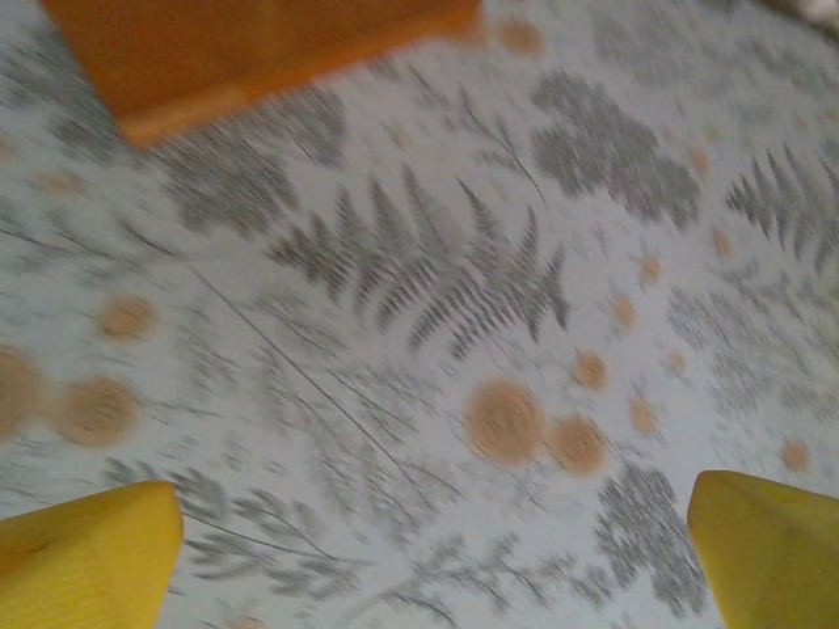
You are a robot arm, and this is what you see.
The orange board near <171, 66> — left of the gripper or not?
Yes.

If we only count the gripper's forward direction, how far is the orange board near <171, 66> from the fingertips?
18.9cm.

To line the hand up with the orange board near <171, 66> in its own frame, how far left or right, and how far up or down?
11.9cm left; 7.3cm up.

